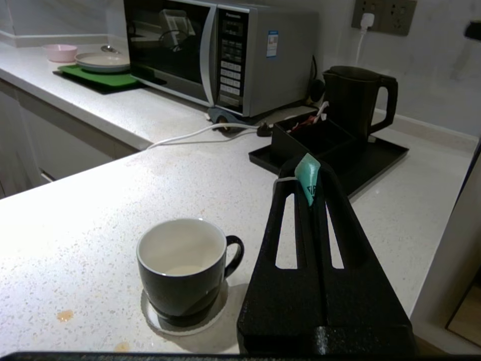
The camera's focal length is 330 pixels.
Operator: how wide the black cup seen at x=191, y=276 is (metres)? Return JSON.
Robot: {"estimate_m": 0.099}
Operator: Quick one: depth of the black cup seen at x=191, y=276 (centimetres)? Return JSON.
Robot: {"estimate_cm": 31.6}
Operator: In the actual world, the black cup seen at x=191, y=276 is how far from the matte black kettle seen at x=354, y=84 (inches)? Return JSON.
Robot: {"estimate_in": 22.8}
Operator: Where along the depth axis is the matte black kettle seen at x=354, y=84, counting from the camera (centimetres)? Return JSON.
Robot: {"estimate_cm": 73.2}
